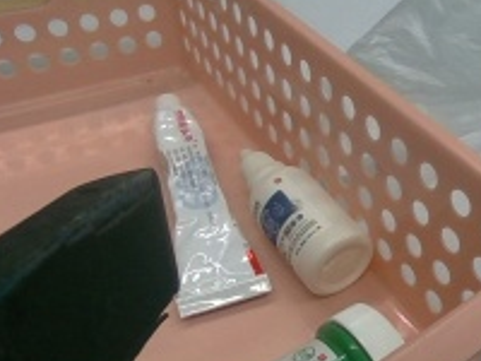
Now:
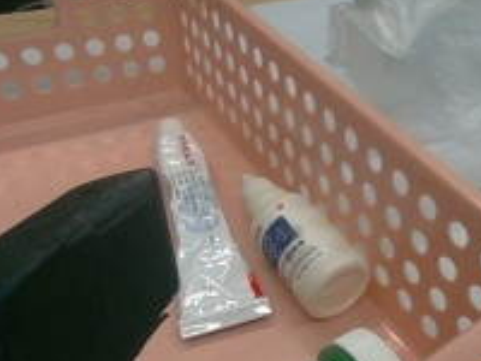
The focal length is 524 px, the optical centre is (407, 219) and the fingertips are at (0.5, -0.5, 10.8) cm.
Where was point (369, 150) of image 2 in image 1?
[367, 118]
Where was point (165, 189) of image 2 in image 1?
[162, 167]
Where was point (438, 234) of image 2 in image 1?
[440, 204]
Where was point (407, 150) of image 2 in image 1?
[405, 116]
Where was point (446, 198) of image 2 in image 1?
[446, 165]
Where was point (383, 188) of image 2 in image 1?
[382, 158]
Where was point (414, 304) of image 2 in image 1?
[418, 278]
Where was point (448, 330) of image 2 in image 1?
[451, 304]
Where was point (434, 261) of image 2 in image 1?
[436, 232]
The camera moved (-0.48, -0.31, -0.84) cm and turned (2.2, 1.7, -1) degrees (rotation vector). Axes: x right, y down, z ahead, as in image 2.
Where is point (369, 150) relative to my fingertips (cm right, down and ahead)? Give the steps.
Same point in image 1: (367, 118)
Lens distortion: small
Without the rotation = (367, 118) rotated by (-2.2, -1.7, 1) degrees = (353, 138)
Disparity in x = 353 - 369 = -16 px
Pixels from centre = 353 - 407 = -54 px
Depth = (focal length * move right - pixels from centre * move ahead) / disparity = (524 * (-0.48) - (-54) * (-0.84)) / (-16) = (-251.52 - 45.36) / (-16) = -296.88 / (-16) = 18.6 cm
Right of the camera = (x - centre x) * depth / focal length = (369 - 407) * 18.6 / 524 = -1.3 cm
Down from the camera = (y - centre y) * depth / focal length = (150 - 219) * 18.6 / 524 = -2.4 cm
From the fingertips = (right, down, depth) - fingertips = (-1.3, -2.4, 18.6) - (0.5, -0.5, 10.8) = (-1.8, -1.9, 7.8) cm
Between the fingers? no
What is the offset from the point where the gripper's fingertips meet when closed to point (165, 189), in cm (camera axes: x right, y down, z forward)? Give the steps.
Same point in image 1: (162, 167)
Lens distortion: small, but the parallax is too slight for a reliable depth
Depth: about 24.5 cm
Right of the camera = (x - centre x) * depth / focal length = (165 - 407) * 24.5 / 524 = -11.3 cm
Down from the camera = (y - centre y) * depth / focal length = (189 - 219) * 24.5 / 524 = -1.4 cm
From the fingertips = (right, down, depth) - fingertips = (-11.3, -1.4, 24.5) - (0.5, -0.5, 10.8) = (-11.8, -0.9, 13.7) cm
Between the fingers? no
